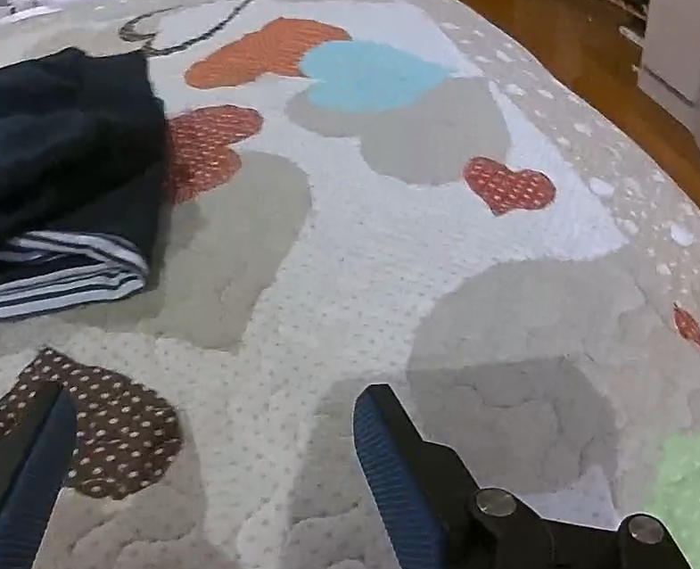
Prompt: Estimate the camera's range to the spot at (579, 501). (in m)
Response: roughly 0.144 m

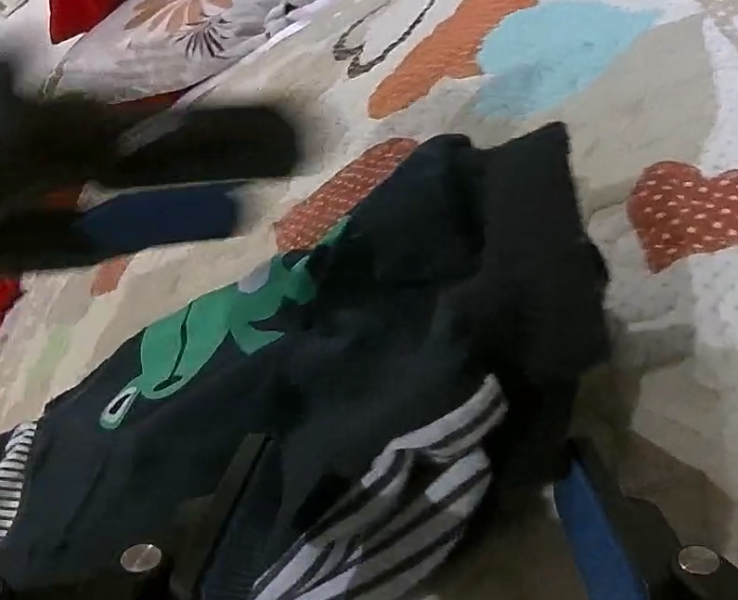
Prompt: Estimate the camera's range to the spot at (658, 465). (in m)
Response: roughly 0.116 m

